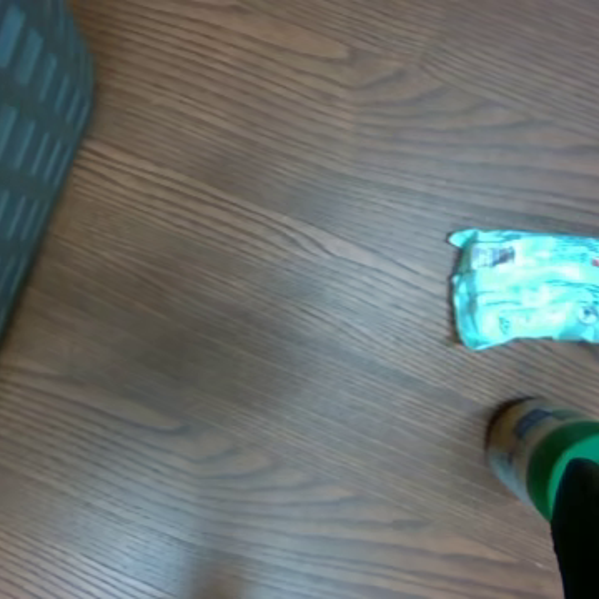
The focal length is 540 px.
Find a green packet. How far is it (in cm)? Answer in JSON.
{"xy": [544, 285], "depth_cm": 33.9}
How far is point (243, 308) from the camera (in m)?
0.38
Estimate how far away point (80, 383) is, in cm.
39.1
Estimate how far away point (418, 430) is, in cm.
37.6
